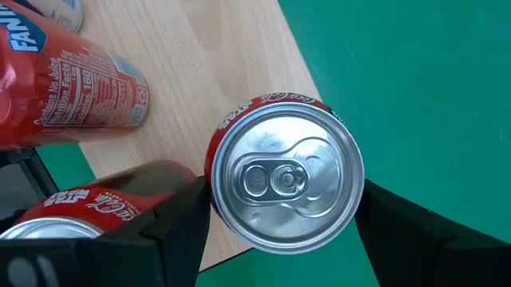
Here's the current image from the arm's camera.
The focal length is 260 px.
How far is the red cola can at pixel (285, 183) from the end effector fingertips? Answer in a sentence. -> The straight-line distance between the gripper tips and the red cola can at pixel (285, 183) is 1.6 centimetres.
